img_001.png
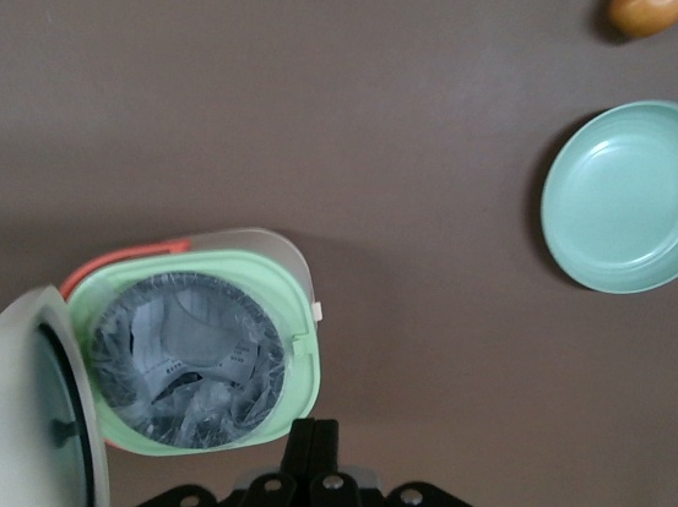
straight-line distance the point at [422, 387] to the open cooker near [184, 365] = 30.1 centimeters
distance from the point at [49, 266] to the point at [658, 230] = 65.9 centimeters
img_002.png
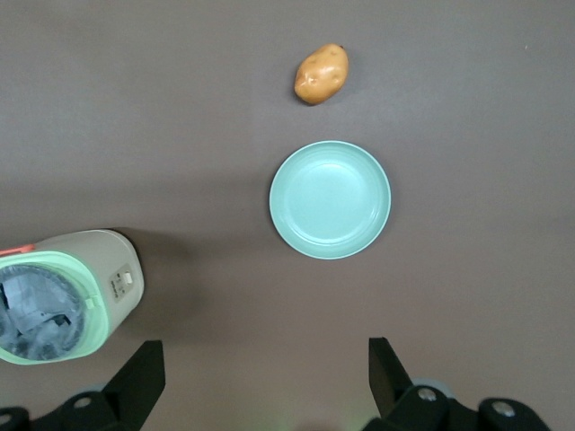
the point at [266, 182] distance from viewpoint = 59.0 centimeters
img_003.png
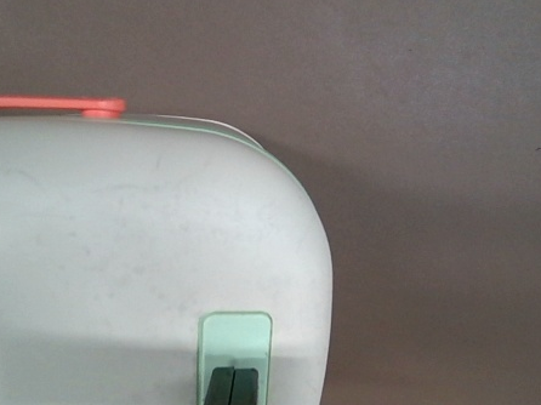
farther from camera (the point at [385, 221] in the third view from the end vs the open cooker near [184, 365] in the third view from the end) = the point at [385, 221] in the third view from the end
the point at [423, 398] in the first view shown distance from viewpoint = 55.0 centimeters
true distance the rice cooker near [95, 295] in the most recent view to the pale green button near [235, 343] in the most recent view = 5.1 centimeters
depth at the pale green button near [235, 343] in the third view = 16.3 centimeters
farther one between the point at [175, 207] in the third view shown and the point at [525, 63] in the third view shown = the point at [525, 63] in the third view shown
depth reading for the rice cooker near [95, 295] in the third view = 15.3 centimeters
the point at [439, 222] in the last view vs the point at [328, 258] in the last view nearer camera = the point at [328, 258] in the last view
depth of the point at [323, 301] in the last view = 17.4 centimeters
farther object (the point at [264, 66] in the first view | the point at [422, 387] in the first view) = the point at [422, 387] in the first view
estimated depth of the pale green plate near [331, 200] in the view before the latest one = 58.6 centimeters
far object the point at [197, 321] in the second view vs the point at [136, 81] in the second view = the point at [197, 321] in the second view
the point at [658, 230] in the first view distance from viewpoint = 50.5 centimeters
